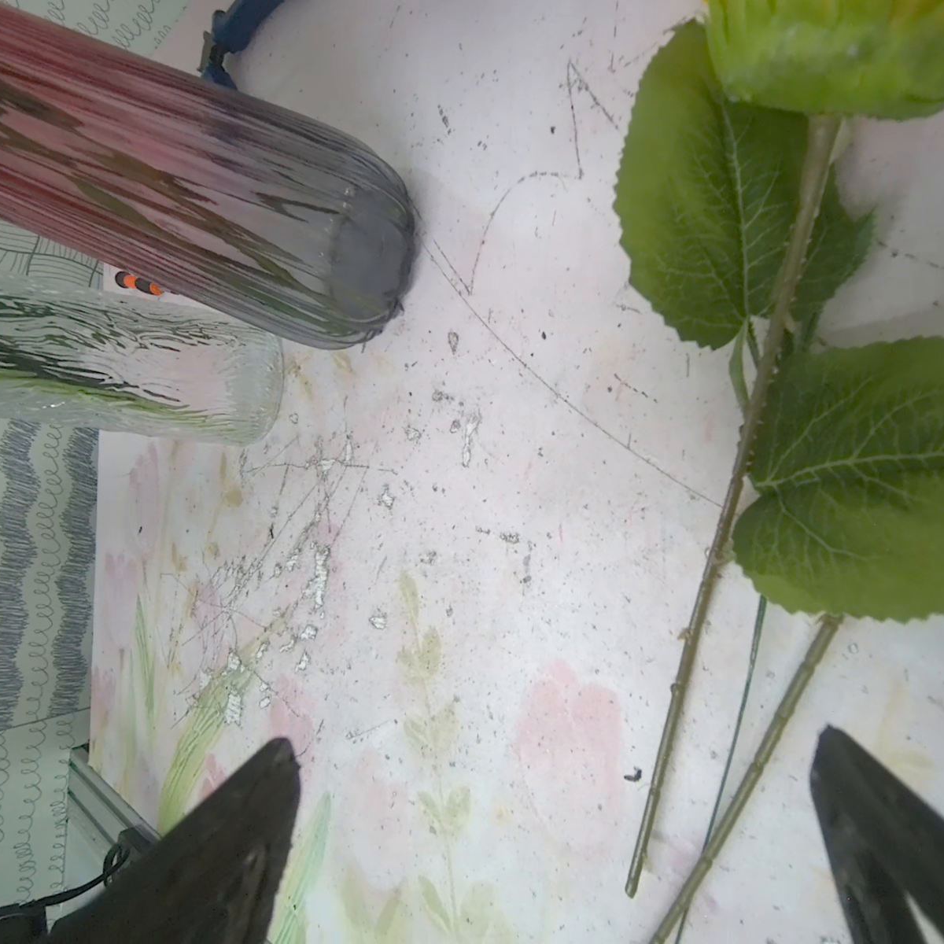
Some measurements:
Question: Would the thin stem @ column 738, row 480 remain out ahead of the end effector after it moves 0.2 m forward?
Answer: No.

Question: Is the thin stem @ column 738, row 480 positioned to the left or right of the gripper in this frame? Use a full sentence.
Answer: Relative to the gripper, the thin stem @ column 738, row 480 is on the right.

